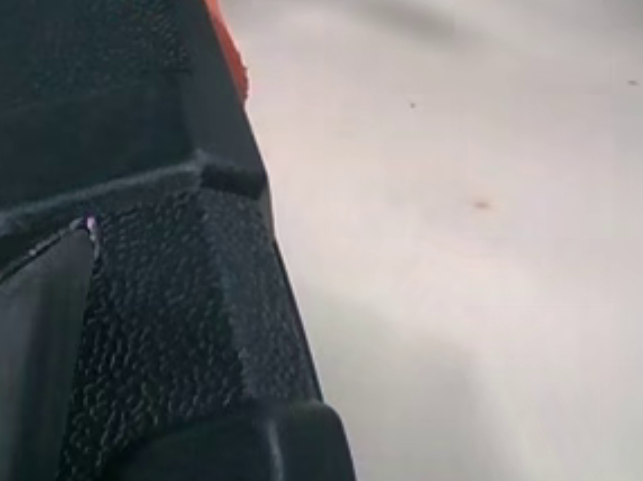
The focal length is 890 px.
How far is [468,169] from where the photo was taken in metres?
0.172

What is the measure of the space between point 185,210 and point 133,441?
1.05 inches

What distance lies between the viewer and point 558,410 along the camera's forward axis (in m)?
0.147

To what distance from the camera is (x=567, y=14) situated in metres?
0.200

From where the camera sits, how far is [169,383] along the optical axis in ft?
0.299

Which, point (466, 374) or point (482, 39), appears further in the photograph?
point (482, 39)

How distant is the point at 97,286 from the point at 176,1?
4.2 centimetres

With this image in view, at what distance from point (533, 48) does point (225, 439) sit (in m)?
0.135

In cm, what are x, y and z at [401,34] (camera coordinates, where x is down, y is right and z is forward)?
(-4.4, 1.7, 19.0)

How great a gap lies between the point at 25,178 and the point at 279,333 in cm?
3.3

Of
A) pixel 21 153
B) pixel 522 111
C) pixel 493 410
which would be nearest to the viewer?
pixel 21 153

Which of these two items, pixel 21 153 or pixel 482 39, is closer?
pixel 21 153

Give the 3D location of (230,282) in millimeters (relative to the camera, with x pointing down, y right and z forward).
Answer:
(4, -10, 98)

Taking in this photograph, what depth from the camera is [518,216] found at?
0.168 meters

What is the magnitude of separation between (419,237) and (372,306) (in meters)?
0.018

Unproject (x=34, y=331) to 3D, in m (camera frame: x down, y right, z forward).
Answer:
(0.008, -0.027, 0.083)

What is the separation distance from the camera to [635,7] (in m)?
0.204

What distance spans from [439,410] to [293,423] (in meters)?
0.060

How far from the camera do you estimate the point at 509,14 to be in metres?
0.197

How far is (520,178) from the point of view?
0.173 meters

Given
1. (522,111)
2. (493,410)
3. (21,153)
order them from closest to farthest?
(21,153) < (493,410) < (522,111)

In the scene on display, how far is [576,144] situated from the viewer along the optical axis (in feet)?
0.587

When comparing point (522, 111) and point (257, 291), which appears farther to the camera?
point (522, 111)
